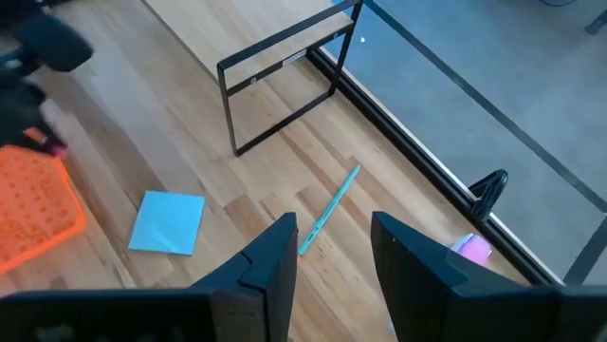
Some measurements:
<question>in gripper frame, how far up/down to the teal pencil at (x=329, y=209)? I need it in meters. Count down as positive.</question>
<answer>0.150</answer>
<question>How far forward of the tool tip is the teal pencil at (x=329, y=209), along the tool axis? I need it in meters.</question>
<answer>0.299</answer>
